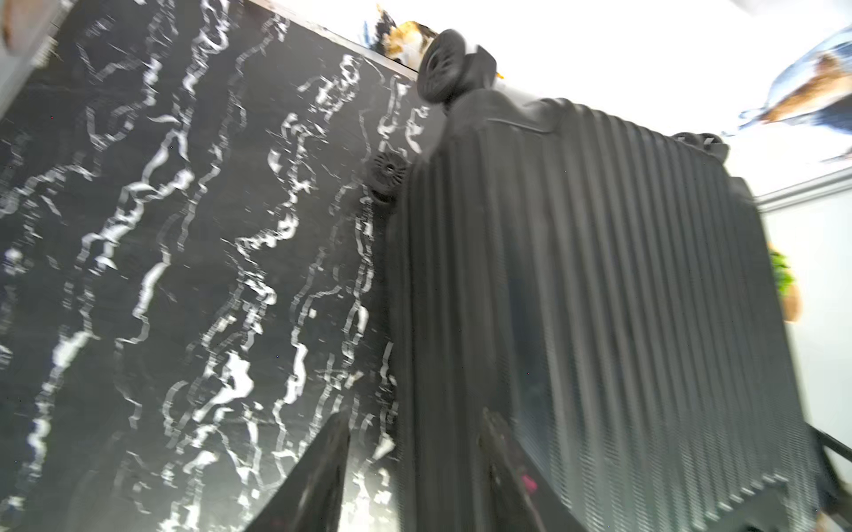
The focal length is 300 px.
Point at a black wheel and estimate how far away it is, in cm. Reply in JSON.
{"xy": [386, 167], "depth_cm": 38.9}
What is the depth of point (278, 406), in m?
0.287
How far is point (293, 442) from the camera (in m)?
0.285
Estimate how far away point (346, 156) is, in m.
0.374
